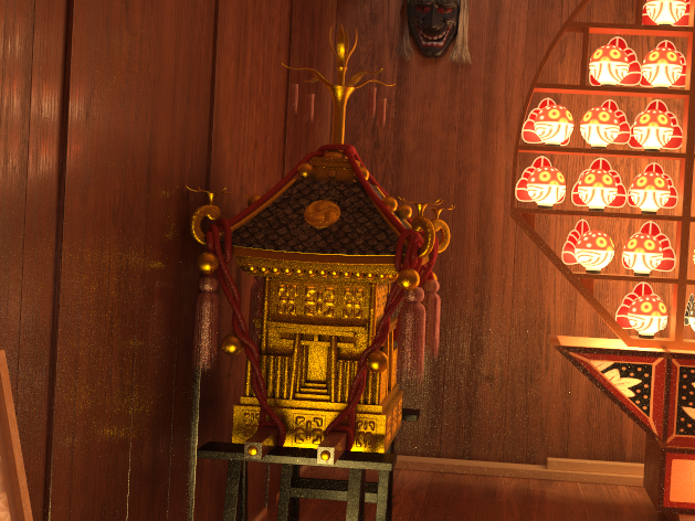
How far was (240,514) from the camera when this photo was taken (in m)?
2.40

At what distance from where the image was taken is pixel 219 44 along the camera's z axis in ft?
8.36

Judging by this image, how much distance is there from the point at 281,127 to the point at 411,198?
0.96 m

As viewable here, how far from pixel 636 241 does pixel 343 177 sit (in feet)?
4.25

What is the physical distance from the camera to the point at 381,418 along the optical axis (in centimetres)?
242

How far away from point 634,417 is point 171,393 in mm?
1635

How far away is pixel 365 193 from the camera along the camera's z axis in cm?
248

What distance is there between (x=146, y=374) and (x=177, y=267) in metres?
0.28

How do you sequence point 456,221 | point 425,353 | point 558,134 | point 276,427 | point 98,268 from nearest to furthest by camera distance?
1. point 98,268
2. point 276,427
3. point 425,353
4. point 558,134
5. point 456,221

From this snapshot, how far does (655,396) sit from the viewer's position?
3.21 m

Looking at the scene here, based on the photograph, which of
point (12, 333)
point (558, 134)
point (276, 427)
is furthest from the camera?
point (558, 134)

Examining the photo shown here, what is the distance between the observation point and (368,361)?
7.67 feet

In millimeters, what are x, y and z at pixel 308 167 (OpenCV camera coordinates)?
(-97, -239, 2522)

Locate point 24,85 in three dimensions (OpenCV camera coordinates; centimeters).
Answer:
(-51, -28, 161)

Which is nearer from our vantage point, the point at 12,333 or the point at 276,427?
the point at 12,333

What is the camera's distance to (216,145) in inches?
101

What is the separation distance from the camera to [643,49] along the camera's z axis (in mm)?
3907

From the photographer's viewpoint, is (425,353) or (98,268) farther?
(425,353)

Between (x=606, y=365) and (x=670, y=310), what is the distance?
0.83 metres

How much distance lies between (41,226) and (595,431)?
286 cm

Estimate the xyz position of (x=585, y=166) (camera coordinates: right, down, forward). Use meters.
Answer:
(0.98, -0.39, 3.96)

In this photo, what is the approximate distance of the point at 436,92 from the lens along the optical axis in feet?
13.3
